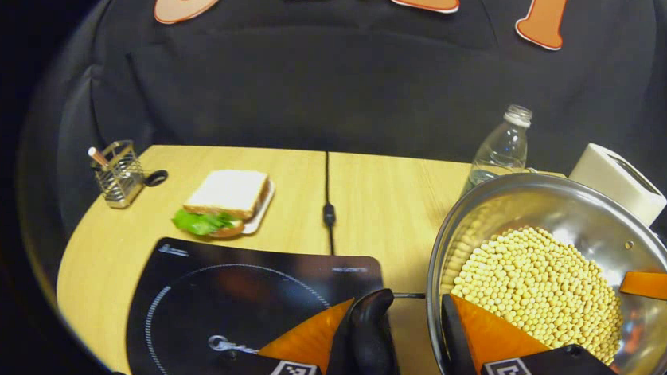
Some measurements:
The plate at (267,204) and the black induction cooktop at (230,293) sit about 18.4cm from each other.
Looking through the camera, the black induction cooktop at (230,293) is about 22.3cm away.
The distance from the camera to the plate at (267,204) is 38.4cm.
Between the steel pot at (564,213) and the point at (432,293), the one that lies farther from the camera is the steel pot at (564,213).
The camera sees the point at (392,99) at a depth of 50.4cm.
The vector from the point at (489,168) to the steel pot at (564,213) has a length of 10.8cm.
